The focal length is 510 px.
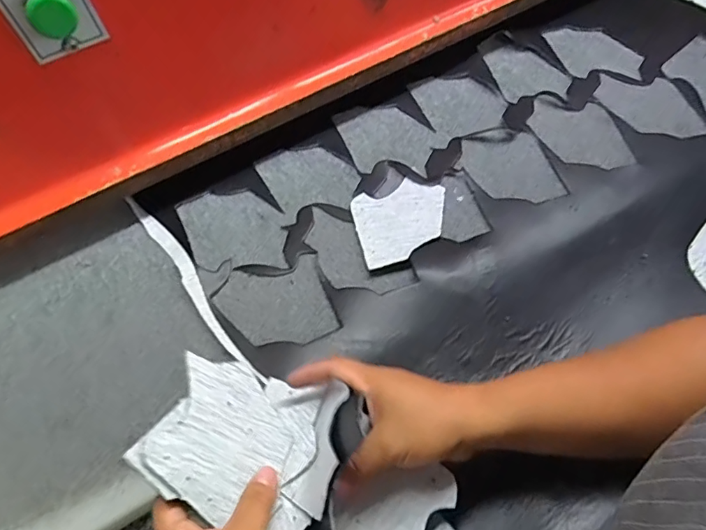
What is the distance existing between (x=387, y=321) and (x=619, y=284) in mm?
236

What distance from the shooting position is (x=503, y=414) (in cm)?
35.1

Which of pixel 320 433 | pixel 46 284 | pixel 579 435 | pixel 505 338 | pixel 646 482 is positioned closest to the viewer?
pixel 646 482

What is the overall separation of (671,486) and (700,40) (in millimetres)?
615

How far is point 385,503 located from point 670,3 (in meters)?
0.730

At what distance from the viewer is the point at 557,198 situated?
0.550 metres

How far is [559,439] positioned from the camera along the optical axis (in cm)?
35.6

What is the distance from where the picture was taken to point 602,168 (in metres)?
0.566

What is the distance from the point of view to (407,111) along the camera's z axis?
636mm

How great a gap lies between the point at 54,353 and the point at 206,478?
0.248 metres

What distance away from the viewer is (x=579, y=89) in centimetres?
62.8

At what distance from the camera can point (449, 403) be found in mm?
363

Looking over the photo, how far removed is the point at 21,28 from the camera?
40.4cm

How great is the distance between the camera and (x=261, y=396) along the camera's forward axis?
41.2cm

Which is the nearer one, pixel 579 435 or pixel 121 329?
pixel 579 435

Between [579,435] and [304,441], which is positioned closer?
[579,435]

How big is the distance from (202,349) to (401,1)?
431 millimetres

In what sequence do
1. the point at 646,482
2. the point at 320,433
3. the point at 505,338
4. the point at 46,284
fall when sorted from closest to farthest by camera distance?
the point at 646,482
the point at 320,433
the point at 505,338
the point at 46,284

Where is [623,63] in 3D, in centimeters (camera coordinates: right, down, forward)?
(34.7, -25.8, 63.9)

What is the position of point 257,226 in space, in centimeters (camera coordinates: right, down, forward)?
(-10.6, -4.3, 56.9)

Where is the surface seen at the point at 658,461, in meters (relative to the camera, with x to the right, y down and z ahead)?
(0.162, 0.104, 0.264)

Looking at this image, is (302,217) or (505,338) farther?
(302,217)

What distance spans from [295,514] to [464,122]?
471mm
